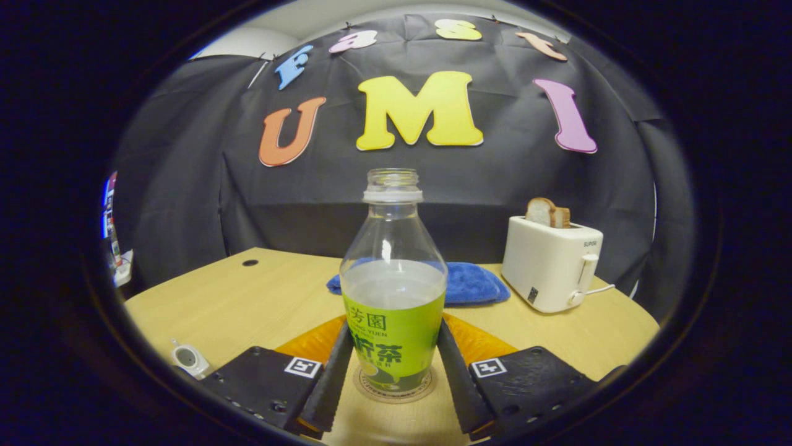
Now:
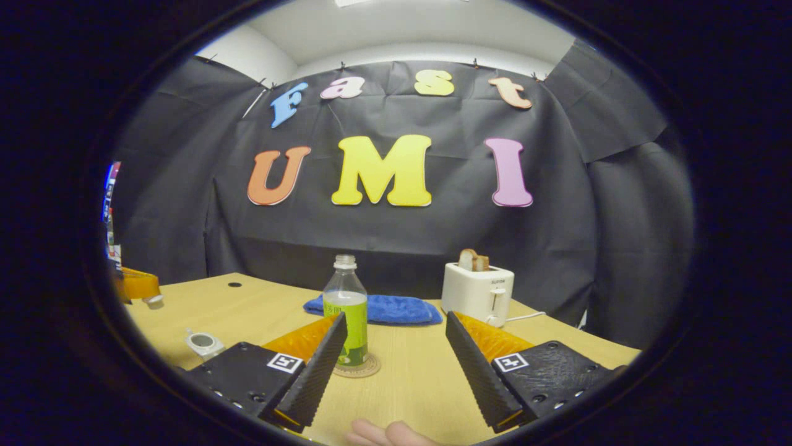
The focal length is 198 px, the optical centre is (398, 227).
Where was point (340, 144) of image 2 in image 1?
[360, 86]
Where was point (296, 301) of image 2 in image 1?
[320, 277]
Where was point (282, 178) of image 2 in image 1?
[296, 132]
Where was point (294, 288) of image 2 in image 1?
[320, 259]
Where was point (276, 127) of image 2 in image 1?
[284, 88]
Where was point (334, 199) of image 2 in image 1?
[360, 145]
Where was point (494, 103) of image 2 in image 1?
[529, 50]
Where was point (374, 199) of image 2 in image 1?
[410, 140]
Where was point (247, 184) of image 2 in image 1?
[258, 148]
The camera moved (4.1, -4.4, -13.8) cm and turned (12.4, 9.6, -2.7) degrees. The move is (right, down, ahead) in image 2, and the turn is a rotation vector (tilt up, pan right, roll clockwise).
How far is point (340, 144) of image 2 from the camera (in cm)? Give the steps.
Same point in image 1: (360, 86)
Lens distortion: too large to triangulate
Depth ≈ 71.5 cm
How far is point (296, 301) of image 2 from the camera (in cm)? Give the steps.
Same point in image 1: (320, 277)
Lens distortion: too large to triangulate
Depth ≈ 50.3 cm
